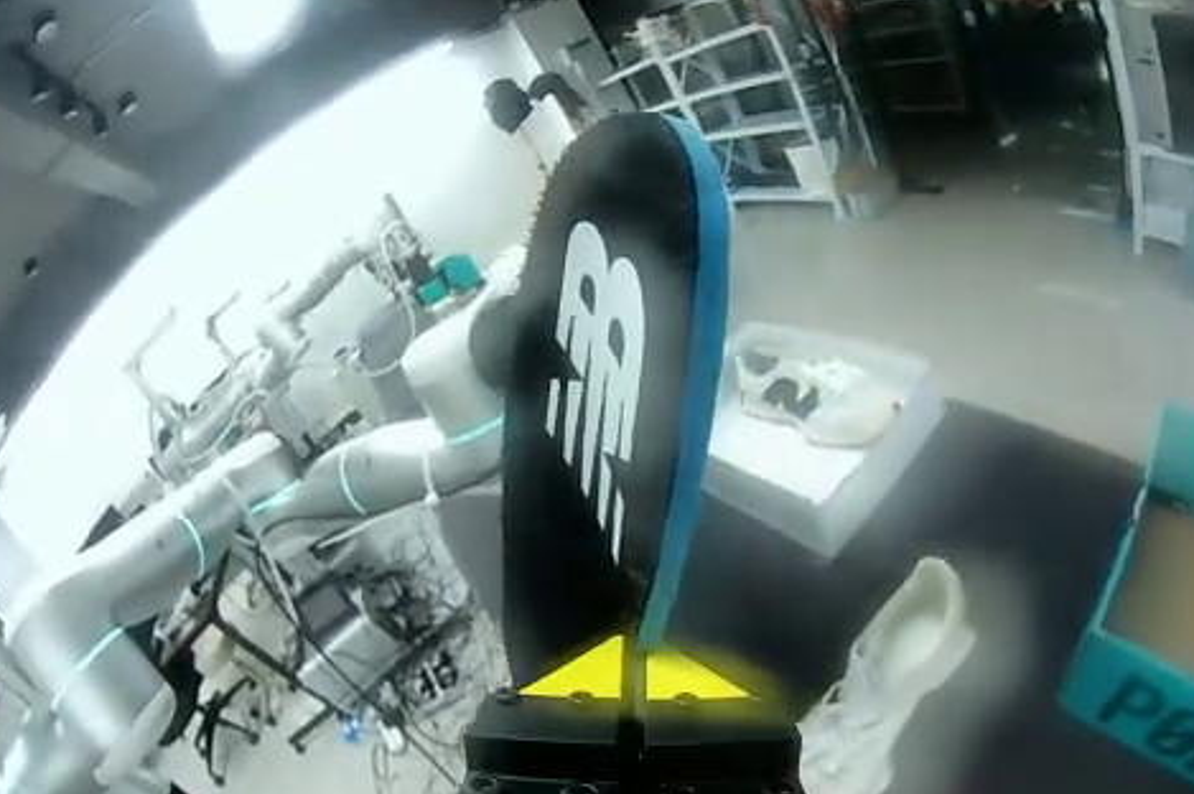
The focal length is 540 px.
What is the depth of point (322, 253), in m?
1.332
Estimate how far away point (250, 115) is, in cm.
287.0
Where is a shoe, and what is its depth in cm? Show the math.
Location: (831, 400)
Edges: (812, 441), (820, 363)
Size in the image = √((820 − 812)² + (441 − 363)²) = 78 px
Physical size ≈ 11.6 cm
Depth = focal length × physical size ÷ size in the image = 540 × 11.6 ÷ 78 = 80.3 cm
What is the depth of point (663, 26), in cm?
327.0
